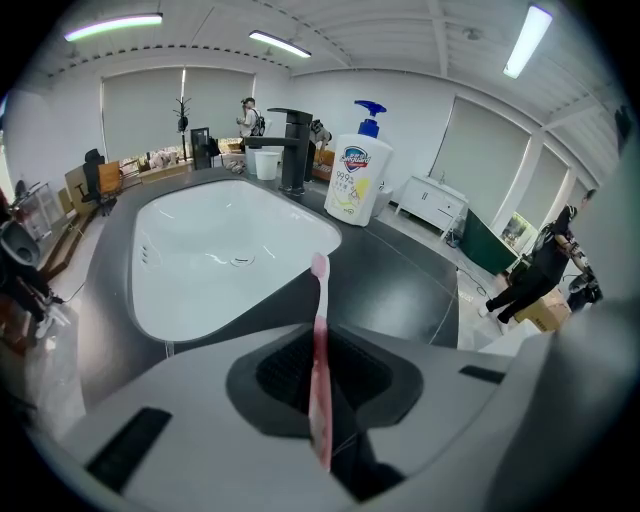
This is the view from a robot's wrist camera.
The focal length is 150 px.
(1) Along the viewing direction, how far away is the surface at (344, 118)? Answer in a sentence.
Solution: The picture puts the surface at (344, 118) at a depth of 267.4 centimeters.
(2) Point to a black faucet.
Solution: (291, 148)
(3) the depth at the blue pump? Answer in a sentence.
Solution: The camera's distance to the blue pump comes out to 18.4 centimeters.
